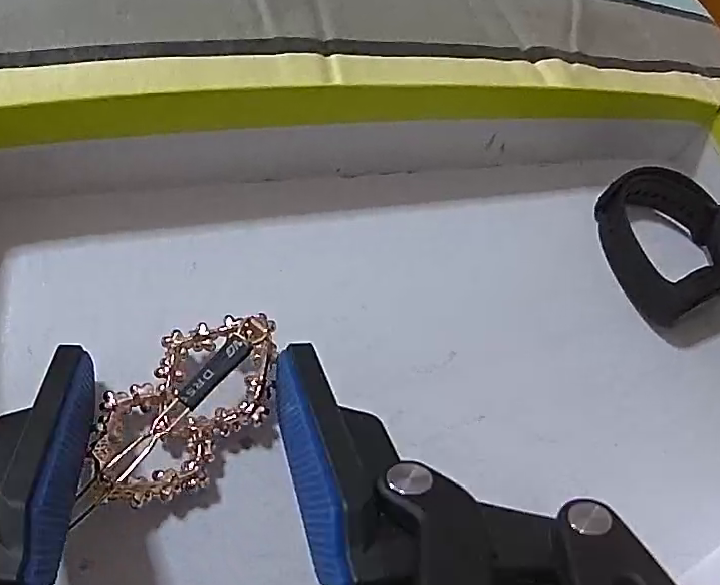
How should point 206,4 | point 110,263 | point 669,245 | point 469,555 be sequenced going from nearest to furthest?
point 469,555 < point 110,263 < point 206,4 < point 669,245

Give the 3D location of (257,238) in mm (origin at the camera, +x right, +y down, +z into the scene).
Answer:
(-26, -13, 153)

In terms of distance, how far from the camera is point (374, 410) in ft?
0.471

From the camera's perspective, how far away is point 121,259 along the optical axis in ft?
0.452

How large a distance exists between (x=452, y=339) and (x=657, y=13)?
278mm

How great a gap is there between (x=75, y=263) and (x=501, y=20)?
7.98 inches

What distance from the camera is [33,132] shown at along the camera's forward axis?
0.390 feet

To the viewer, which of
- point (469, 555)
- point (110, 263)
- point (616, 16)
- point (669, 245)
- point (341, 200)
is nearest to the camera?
point (469, 555)

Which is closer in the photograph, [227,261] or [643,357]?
[227,261]

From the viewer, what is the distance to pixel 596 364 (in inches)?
6.87

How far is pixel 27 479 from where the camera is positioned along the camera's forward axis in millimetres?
73

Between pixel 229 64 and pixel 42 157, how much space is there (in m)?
0.076

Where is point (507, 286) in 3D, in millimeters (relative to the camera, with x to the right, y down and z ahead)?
(43, -1, 175)

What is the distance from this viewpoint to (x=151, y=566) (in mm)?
111

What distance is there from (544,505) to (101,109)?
14.5 centimetres

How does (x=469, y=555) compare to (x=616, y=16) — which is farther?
(x=616, y=16)

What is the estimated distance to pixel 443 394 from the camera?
0.152m

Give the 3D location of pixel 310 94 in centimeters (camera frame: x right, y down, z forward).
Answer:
(-1.1, -4.7, 14.4)

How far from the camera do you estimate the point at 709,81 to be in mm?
297

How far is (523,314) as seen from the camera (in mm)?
172

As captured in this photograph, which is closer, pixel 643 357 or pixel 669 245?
pixel 643 357

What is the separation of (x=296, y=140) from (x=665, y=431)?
5.60 inches

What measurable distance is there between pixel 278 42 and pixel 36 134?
0.321ft
